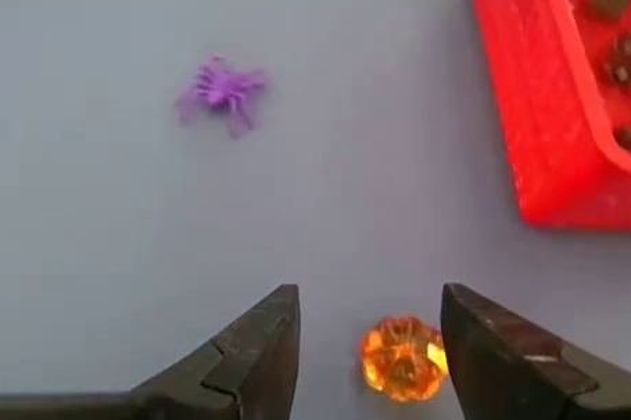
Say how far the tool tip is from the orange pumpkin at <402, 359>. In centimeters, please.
around 1.9 cm

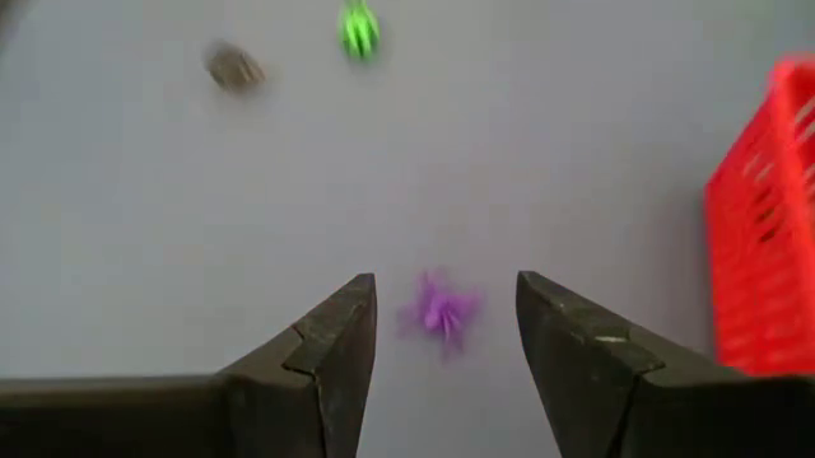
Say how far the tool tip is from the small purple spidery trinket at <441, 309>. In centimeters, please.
around 5.4 cm

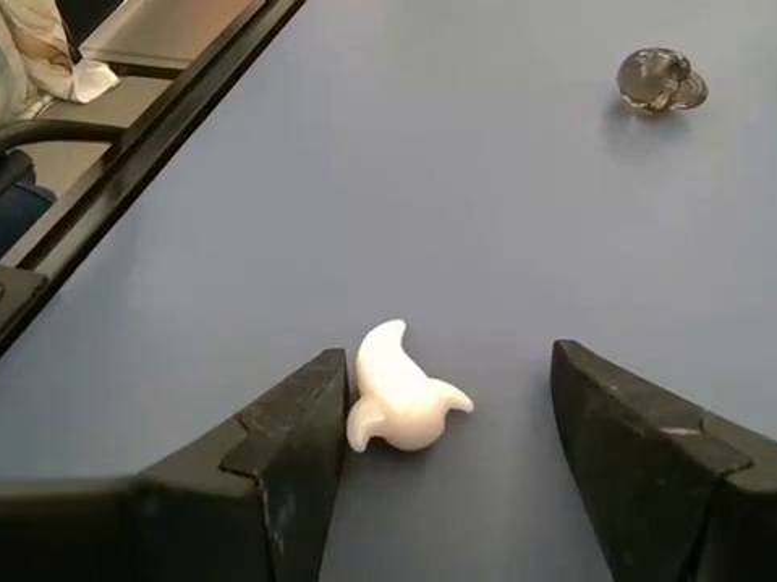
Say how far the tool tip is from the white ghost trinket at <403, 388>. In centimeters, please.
around 1.1 cm

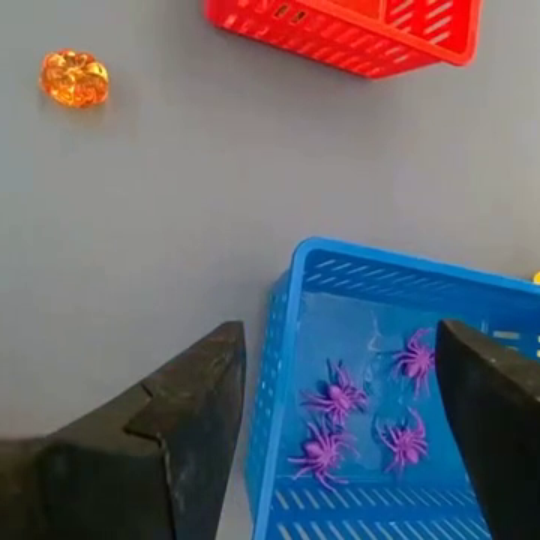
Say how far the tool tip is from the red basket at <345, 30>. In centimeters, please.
around 13.9 cm

